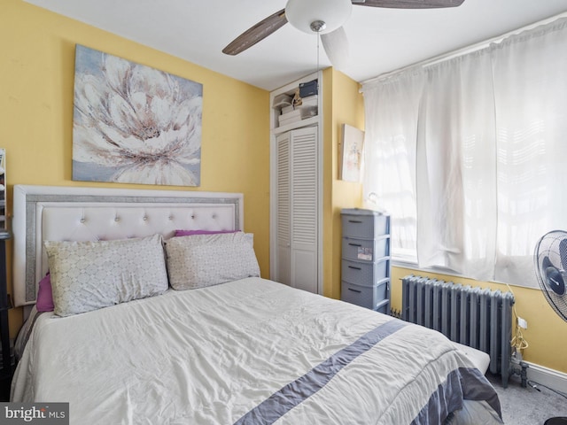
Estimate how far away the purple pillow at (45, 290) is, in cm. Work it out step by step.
Edges: (46, 273), (51, 311)
Physical span ≈ 21.8 cm
Span in the image = √((51 - 46)² + (311 - 273)²) = 38 px
Focal length ≈ 270 px
Distance from the camera = focal length × physical span / span in the image = 270 × 21.8 / 38 = 154.9 cm
